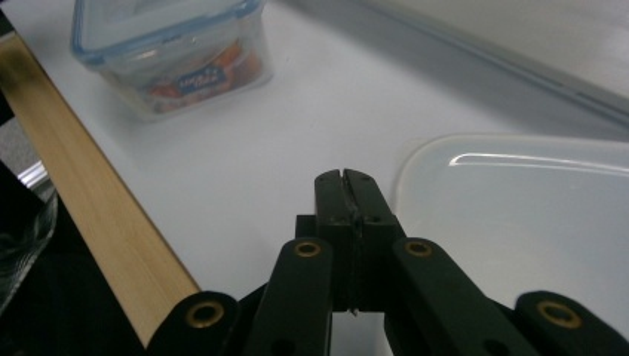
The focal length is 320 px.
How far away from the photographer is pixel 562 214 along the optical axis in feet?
0.570

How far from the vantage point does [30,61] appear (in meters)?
0.336

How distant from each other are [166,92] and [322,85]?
11.4cm

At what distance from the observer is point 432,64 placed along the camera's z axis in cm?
24.5

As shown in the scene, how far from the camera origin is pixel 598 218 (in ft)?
0.559

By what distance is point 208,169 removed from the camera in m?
0.222

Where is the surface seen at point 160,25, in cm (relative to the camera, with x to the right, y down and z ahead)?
(-9.4, -9.4, 19.8)

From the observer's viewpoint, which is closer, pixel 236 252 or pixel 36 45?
pixel 236 252

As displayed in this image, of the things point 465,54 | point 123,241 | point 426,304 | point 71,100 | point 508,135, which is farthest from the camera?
point 71,100

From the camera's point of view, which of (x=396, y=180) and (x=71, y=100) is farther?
(x=71, y=100)

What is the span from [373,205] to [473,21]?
225 millimetres

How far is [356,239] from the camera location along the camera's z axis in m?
0.079

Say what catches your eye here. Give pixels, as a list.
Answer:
- loose clear lid [519,215]

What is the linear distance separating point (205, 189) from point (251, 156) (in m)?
0.038

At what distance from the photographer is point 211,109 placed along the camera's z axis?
0.251m

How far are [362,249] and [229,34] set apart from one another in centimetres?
18.1

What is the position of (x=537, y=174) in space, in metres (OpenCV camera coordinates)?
(0.128, -0.002, 0.183)

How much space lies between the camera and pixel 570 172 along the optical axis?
0.182 m
